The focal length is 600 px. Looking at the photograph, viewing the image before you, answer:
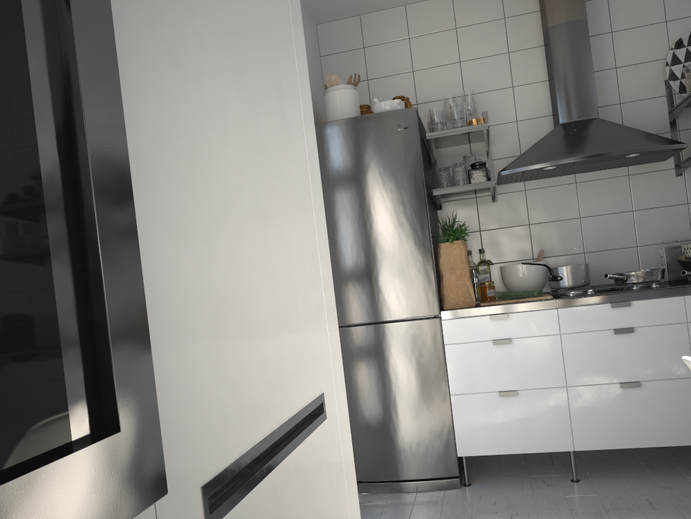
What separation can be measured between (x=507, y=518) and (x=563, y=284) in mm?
1172

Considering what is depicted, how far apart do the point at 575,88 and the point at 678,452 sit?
1883 millimetres

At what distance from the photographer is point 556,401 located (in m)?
2.69

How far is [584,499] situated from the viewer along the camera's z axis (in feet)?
8.25

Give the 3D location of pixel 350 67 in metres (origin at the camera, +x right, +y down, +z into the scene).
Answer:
(0.03, -1.27, 3.53)

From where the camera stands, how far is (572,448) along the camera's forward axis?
2680 mm

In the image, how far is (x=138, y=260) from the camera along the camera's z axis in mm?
493

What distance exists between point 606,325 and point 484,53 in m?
1.68

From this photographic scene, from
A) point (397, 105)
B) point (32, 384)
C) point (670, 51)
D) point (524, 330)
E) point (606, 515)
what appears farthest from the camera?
point (670, 51)

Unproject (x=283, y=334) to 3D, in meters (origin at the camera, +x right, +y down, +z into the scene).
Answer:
(-0.09, 0.07, 0.86)

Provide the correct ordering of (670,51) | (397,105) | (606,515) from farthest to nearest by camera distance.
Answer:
(670,51)
(397,105)
(606,515)

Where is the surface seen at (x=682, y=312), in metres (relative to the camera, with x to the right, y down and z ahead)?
(1.45, 0.13, 2.57)

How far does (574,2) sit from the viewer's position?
3040 millimetres

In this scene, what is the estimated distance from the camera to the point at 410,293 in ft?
9.22

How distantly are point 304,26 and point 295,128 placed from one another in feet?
8.30

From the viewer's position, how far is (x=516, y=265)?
308 cm

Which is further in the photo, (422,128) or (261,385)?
(422,128)

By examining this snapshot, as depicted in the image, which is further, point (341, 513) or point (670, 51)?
point (670, 51)

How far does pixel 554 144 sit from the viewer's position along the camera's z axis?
296 cm

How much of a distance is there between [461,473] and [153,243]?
107 inches

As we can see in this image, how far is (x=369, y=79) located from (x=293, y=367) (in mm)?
2948

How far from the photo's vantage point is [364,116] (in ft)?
9.29

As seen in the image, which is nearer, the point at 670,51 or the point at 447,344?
the point at 447,344
